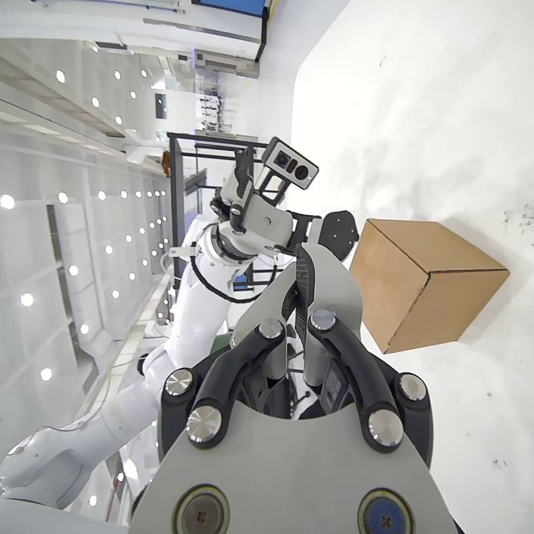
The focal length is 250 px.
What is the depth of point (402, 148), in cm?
27.5
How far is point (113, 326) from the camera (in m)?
4.80
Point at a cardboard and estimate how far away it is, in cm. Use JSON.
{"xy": [424, 281], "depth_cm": 15.2}
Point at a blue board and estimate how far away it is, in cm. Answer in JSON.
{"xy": [251, 4], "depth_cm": 274.3}
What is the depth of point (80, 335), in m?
4.09
